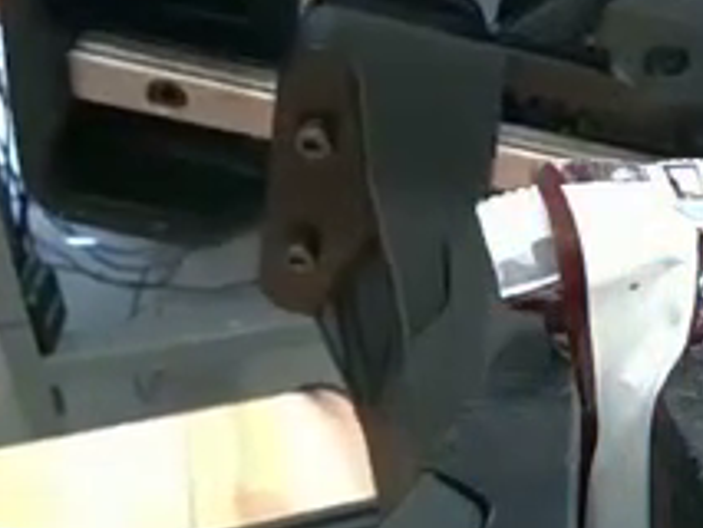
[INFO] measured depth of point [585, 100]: 6.2 in
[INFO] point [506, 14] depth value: 6.3 in
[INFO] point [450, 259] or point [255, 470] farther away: point [255, 470]
